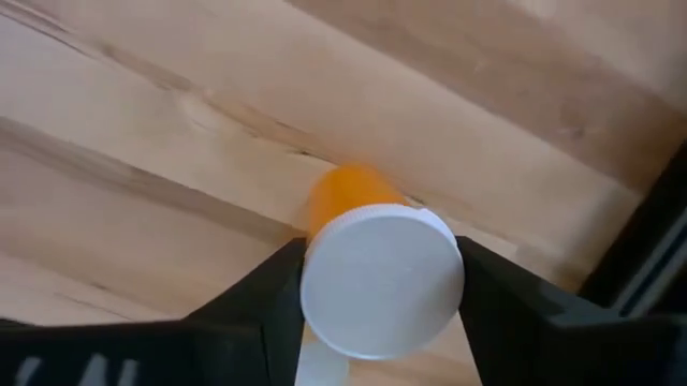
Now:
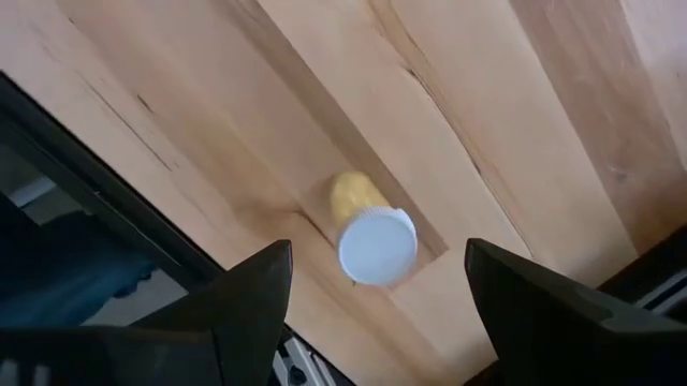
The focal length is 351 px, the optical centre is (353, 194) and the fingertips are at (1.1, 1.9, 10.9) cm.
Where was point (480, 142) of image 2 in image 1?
[406, 176]
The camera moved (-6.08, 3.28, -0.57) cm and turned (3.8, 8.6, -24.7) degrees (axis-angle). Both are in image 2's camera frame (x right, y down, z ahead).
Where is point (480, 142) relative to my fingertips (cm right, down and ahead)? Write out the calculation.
Match in image 1: (406, 176)
Lens distortion: small
Corrected for the turn = (406, 176) rotated by (-3.8, -8.6, 24.7) degrees = (352, 211)
Disparity in x = 352 - 480 = -128 px
Pixels from centre = 352 - 353 = -1 px
Depth = (focal length * move right - pixels from centre * move ahead) / disparity = (351 * (-6.08) - (-1) * (-0.57)) / (-128) = (-2134.08 - 0.57) / (-128) = -2134.65 / (-128) = 16.7 cm
Right of the camera = (x - centre x) * depth / focal length = (480 - 353) * 16.7 / 351 = 6.0 cm
Down from the camera = (y - centre y) * depth / focal length = (142 - 194) * 16.7 / 351 = -2.5 cm
From the fingertips = (right, down, depth) - fingertips = (6.0, -2.5, 16.7) - (1.1, 1.9, 10.9) = (4.9, -4.4, 5.8) cm
If I closed now, would that point be between the fingertips? no
